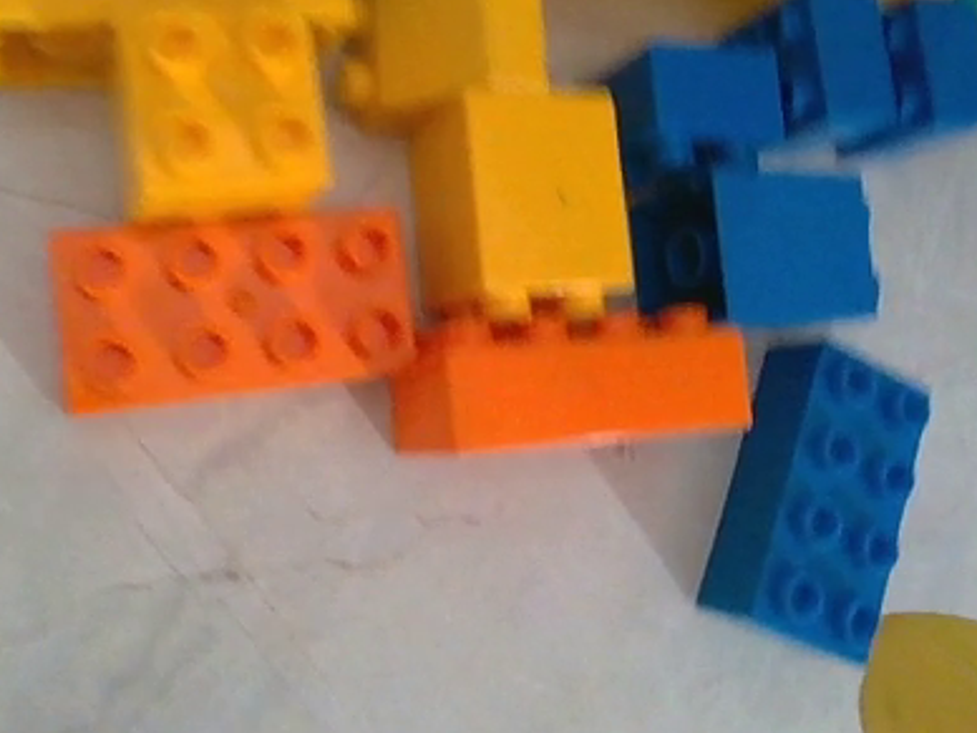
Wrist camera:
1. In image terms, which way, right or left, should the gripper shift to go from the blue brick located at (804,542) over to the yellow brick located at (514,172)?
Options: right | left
left
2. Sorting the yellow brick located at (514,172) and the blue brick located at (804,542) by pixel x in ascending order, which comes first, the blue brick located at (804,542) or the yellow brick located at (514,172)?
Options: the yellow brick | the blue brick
the yellow brick
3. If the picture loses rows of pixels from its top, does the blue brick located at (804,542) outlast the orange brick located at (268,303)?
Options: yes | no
yes
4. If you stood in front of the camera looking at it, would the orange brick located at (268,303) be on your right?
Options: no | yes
yes
